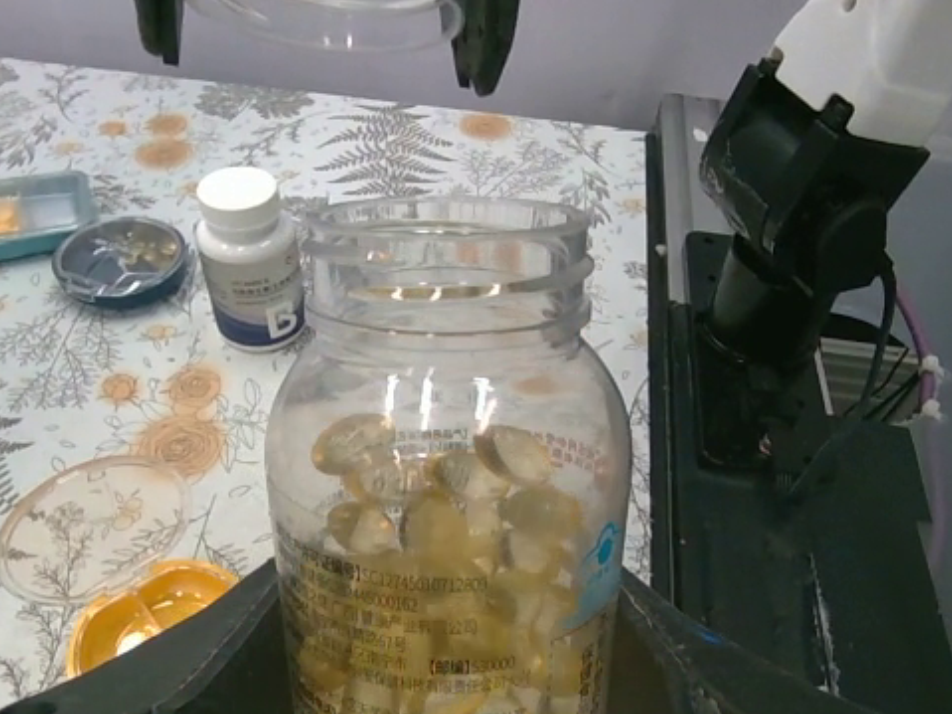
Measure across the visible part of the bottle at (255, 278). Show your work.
Physical size ≈ 9.4 cm
Edges: (229, 167), (272, 348)
Size in the image = √((272 - 229)² + (348 - 167)²) = 186 px
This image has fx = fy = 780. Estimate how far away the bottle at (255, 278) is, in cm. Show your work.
Depth = focal length × physical size / size in the image = 780 × 9.4 / 186 = 39.4 cm
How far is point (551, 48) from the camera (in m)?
0.61
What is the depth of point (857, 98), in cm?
30.7
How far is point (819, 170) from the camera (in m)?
0.32
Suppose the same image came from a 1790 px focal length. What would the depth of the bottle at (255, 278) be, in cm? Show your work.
Depth = focal length × physical size / size in the image = 1790 × 9.4 / 186 = 90.5 cm
